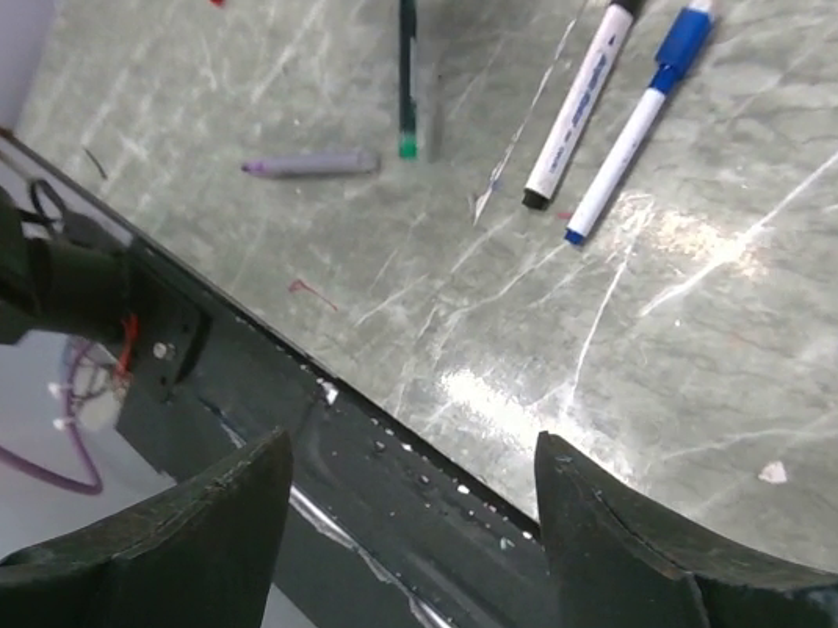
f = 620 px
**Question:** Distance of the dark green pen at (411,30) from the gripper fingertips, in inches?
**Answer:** Looks like 10.5 inches.

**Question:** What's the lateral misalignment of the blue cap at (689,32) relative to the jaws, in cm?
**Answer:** 10.9 centimetres right, roughly.

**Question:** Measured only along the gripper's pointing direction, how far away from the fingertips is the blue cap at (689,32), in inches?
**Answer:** The blue cap at (689,32): 7.3 inches.

